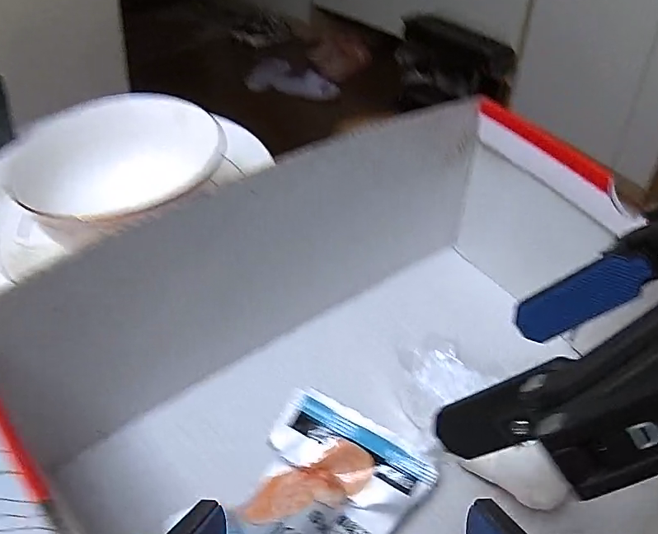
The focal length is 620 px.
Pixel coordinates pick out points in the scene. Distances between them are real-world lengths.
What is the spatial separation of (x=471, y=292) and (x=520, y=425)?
207 mm

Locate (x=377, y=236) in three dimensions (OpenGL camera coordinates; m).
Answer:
(0.026, 0.017, -0.337)

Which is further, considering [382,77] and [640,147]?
[382,77]

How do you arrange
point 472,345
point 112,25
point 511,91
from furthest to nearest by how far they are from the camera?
1. point 511,91
2. point 112,25
3. point 472,345

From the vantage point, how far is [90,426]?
26.6 cm

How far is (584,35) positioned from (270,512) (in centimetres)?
180.6

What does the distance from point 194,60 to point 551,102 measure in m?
1.398

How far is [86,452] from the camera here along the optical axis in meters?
0.271

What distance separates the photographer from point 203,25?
2710mm

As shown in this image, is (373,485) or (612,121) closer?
(373,485)

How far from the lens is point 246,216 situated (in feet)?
0.873

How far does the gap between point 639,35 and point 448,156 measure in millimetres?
1558

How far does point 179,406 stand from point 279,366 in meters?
0.056

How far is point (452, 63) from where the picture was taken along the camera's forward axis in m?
1.965

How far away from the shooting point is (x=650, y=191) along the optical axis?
1.530 metres

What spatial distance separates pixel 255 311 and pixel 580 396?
200 millimetres

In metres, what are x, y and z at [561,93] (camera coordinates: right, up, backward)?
(0.721, 0.568, -1.806)

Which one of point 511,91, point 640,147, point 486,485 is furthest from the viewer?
point 511,91

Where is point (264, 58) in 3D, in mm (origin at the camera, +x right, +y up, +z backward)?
(-261, 850, -2404)

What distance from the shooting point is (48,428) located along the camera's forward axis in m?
0.247

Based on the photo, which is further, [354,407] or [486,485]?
[354,407]

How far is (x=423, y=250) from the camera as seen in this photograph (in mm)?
375

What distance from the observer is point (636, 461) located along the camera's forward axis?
0.374 feet
